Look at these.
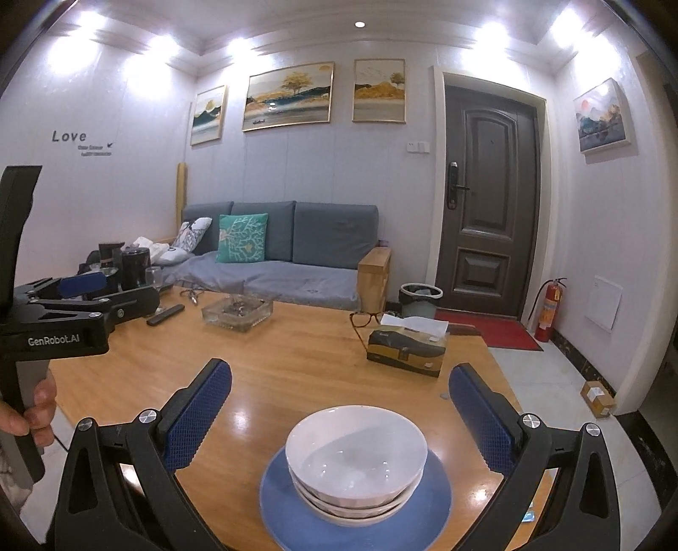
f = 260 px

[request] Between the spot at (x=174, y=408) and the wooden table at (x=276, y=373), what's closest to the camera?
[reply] spot at (x=174, y=408)
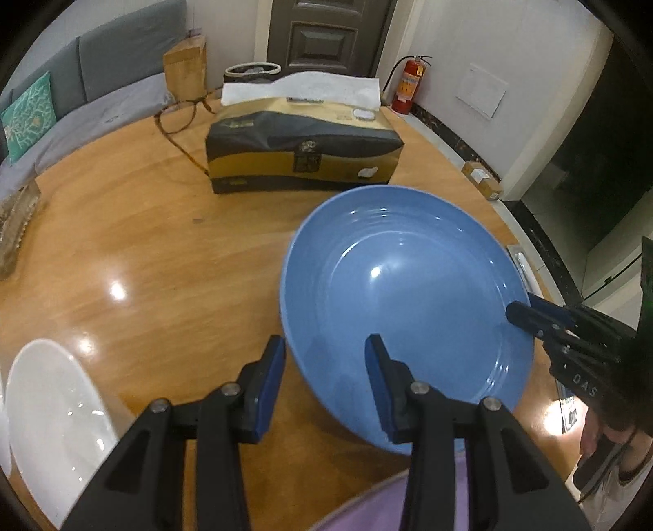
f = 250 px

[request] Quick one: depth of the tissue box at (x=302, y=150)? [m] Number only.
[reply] 0.17
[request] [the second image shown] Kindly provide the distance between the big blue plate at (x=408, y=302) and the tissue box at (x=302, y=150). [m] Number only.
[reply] 0.14
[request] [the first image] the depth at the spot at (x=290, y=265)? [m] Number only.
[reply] 1.81
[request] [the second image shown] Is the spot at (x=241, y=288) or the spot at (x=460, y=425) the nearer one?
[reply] spot at (x=460, y=425)
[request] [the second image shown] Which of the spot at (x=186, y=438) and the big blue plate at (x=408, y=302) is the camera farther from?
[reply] big blue plate at (x=408, y=302)
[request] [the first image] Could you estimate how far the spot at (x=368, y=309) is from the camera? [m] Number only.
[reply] 1.25
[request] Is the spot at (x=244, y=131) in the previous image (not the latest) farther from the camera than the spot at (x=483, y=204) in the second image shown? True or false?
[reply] True
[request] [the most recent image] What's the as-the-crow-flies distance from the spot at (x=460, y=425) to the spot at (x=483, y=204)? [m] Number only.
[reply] 0.29
